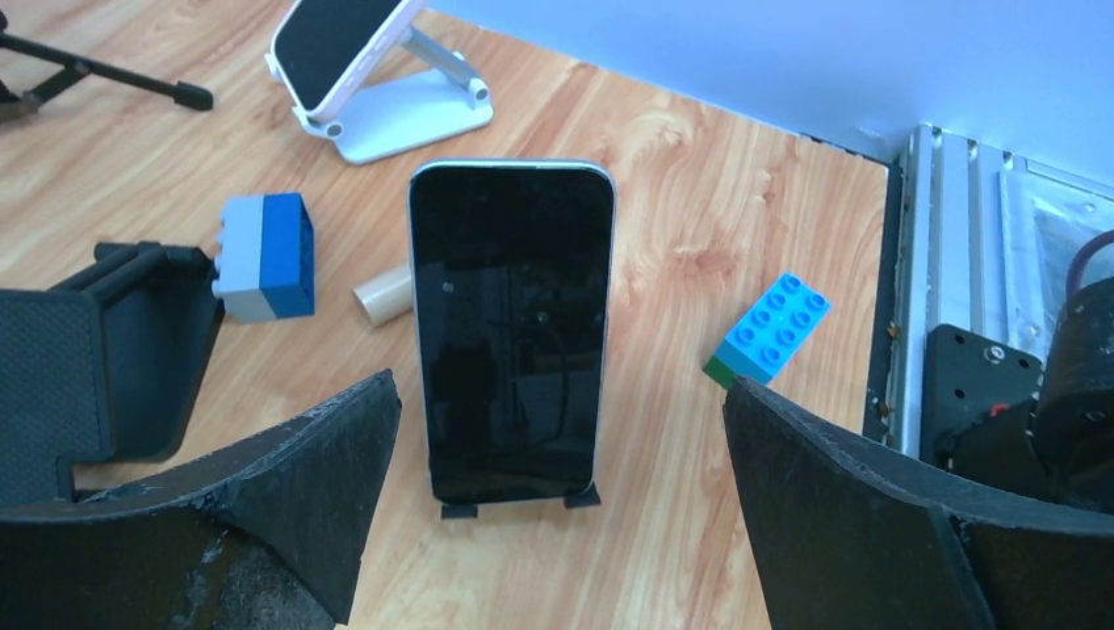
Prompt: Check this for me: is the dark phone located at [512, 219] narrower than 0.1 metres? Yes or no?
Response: Yes.

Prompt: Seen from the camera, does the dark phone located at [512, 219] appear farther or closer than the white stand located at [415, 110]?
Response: Closer.

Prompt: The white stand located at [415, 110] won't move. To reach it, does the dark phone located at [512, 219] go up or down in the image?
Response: Up.

